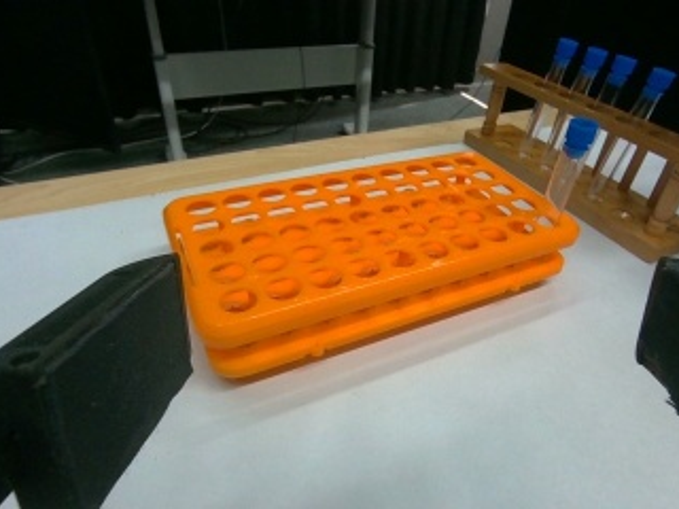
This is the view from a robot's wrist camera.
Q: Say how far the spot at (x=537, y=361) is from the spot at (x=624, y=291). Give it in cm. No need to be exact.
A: around 11 centimeters
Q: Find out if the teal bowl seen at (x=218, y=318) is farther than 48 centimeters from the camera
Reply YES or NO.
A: not in view
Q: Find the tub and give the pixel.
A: tub not found
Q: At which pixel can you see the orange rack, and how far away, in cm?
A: (x=366, y=255), 26 centimeters
